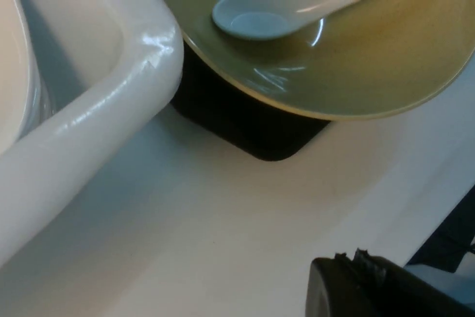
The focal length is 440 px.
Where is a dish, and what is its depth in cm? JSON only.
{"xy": [368, 62], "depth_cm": 30.8}
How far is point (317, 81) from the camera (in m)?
0.312
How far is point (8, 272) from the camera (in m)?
0.280
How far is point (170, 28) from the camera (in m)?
0.175
